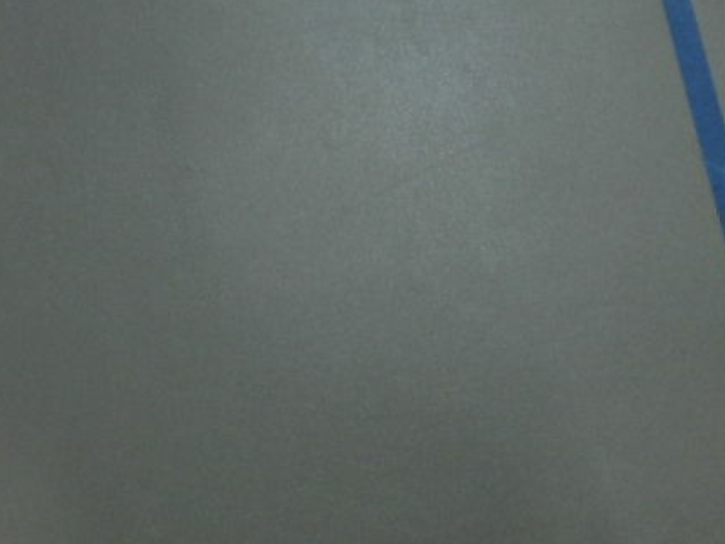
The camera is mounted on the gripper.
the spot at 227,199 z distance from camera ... 0.26 metres
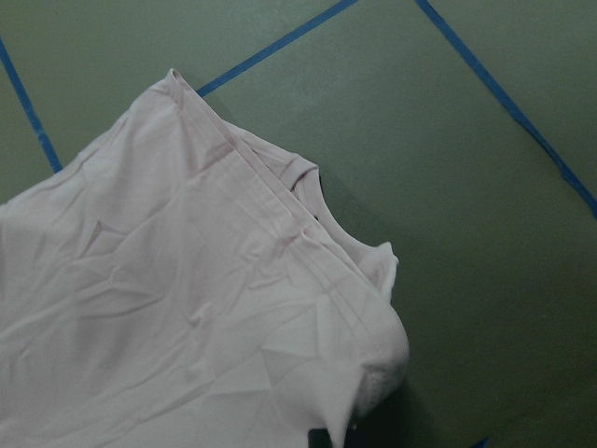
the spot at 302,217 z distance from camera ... 0.35 metres
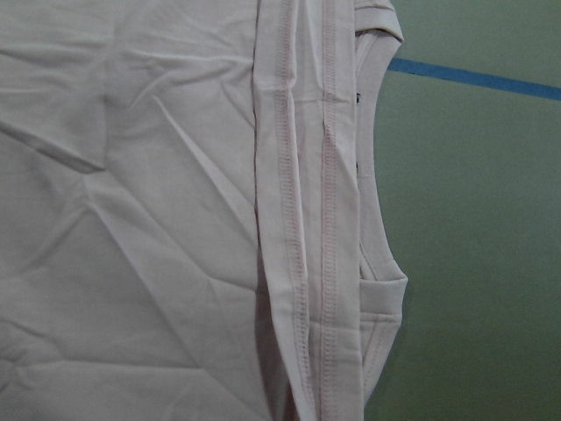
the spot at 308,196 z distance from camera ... 0.22 metres
